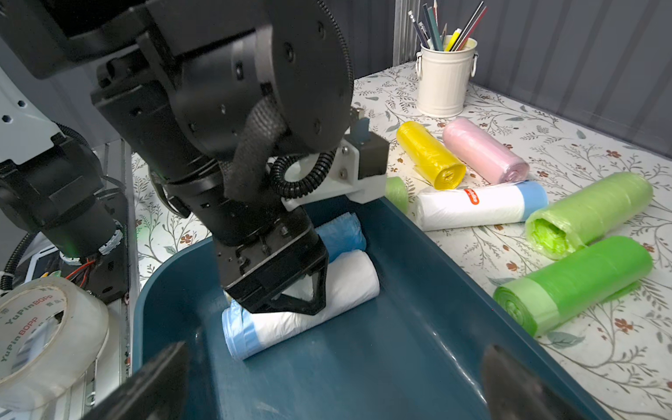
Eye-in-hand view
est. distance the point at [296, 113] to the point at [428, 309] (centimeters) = 24.3
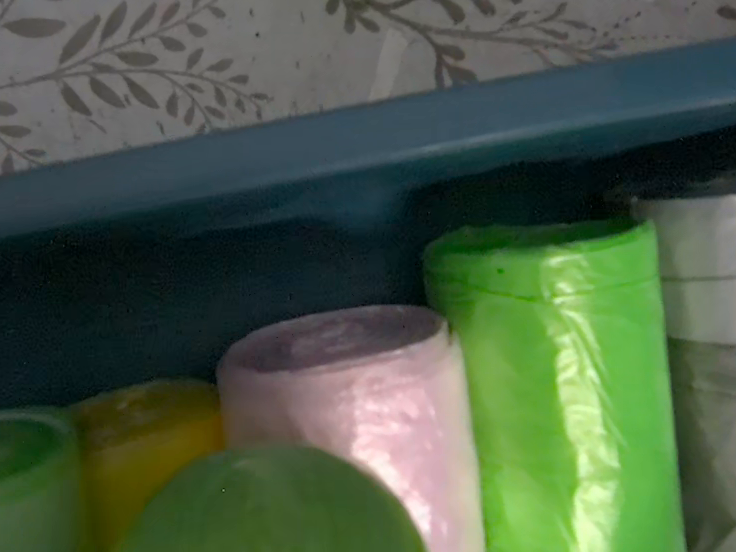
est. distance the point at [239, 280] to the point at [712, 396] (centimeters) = 9.9
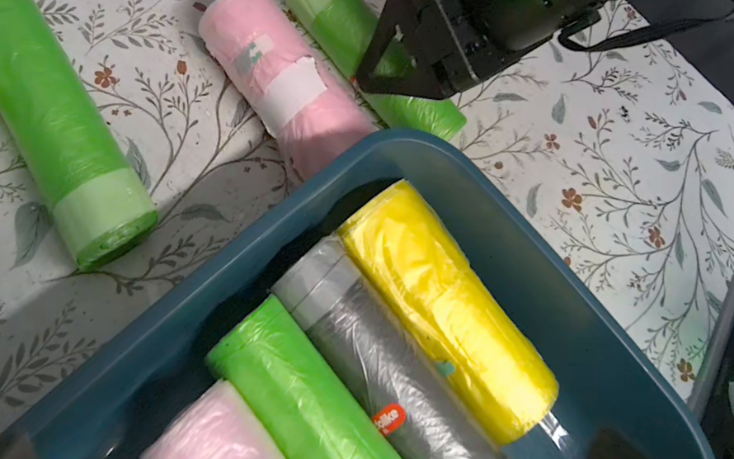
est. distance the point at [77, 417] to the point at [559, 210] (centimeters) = 34.2
